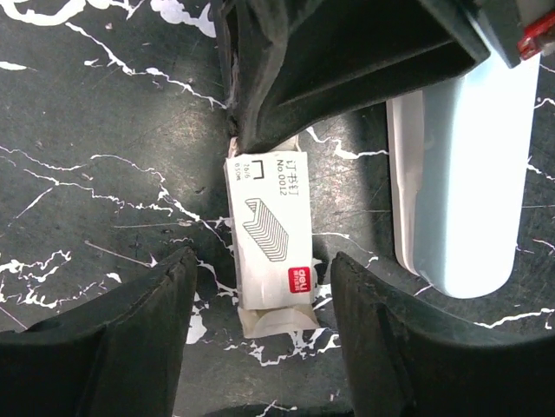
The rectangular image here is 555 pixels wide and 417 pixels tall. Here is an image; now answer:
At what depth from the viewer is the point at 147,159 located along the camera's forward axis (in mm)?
143

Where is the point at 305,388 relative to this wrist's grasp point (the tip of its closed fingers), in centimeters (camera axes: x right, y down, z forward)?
(1.9, 6.1, 1.7)

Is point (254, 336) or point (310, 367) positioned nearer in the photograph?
point (254, 336)

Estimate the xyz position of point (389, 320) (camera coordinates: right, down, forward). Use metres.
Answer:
(0.024, 0.024, 0.081)

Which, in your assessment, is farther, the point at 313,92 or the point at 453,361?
the point at 313,92

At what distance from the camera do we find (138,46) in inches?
5.41

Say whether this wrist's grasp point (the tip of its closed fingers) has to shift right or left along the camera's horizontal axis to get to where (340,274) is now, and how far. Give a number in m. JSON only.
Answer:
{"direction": "right", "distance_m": 0.027}

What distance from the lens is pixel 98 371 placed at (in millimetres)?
62

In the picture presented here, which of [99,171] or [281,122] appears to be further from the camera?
[99,171]

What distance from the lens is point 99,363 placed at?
62 millimetres

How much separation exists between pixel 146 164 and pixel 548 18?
126 mm

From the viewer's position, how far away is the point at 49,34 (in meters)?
0.132

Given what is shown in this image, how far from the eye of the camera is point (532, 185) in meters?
0.171

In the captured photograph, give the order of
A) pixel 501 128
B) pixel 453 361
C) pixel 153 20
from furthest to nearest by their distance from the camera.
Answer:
pixel 153 20 > pixel 501 128 > pixel 453 361

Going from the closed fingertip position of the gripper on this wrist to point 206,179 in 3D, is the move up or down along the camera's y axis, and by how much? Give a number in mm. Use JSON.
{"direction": "up", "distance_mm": 31}

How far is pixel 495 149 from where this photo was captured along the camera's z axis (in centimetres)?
11.7

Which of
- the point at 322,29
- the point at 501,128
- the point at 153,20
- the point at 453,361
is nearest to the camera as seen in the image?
the point at 453,361

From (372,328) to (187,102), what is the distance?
104 mm

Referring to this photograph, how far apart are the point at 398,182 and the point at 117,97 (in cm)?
11.3

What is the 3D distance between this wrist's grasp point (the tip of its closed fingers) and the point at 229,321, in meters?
0.032

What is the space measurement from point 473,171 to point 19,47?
16.1 cm

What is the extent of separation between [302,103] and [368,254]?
7.7 centimetres

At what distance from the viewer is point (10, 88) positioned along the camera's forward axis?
5.20 inches

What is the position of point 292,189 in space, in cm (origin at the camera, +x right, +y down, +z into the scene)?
(0.5, -0.6, 13.0)

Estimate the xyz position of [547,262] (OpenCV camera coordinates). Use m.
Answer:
(0.127, 0.025, 0.177)

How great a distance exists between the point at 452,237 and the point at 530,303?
0.293 feet

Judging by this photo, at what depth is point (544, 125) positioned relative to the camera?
16.8 centimetres
